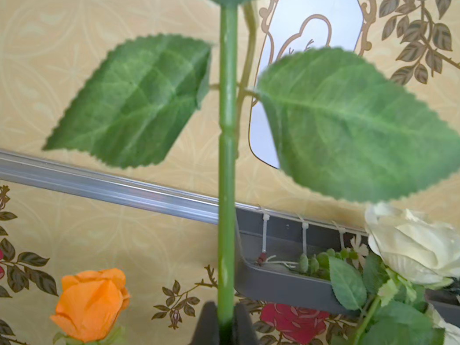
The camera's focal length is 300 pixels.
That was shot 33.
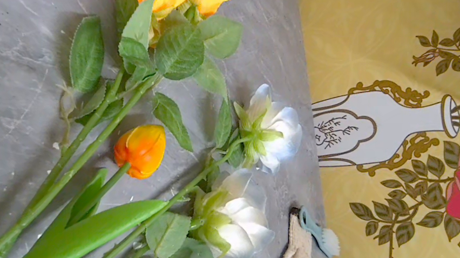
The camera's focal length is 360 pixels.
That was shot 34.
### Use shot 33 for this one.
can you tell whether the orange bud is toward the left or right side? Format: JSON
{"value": "left"}

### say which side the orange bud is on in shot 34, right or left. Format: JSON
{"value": "left"}

